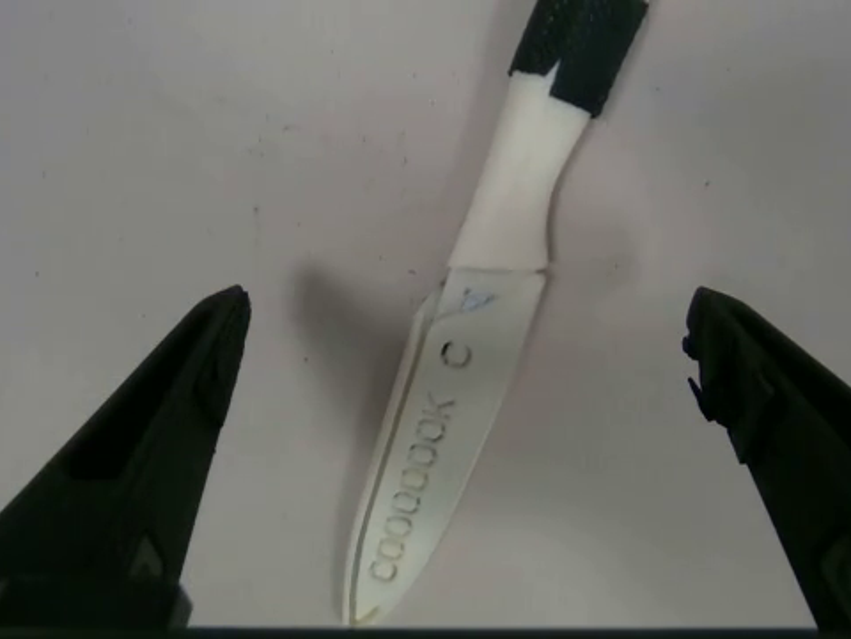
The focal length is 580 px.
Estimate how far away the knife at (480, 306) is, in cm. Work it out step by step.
Physical span ≈ 2.3 cm
Opposite edges: (438, 291), (528, 324)
Span in pixels = √((528 − 438)² + (324 − 291)²) = 96 px
Depth = focal length × physical span ÷ span in pixels = 580 × 2.3 ÷ 96 = 13.9 cm
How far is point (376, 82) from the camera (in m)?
0.131
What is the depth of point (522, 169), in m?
0.131
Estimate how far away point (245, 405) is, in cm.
15.2
